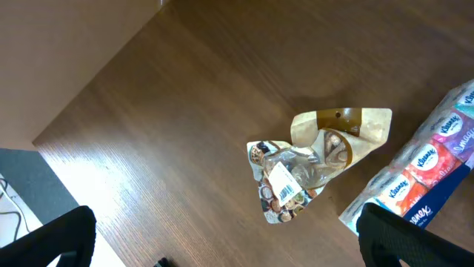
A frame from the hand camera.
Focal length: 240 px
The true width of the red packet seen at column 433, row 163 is 55 millimeters.
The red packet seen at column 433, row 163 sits 310 millimeters from the camera.
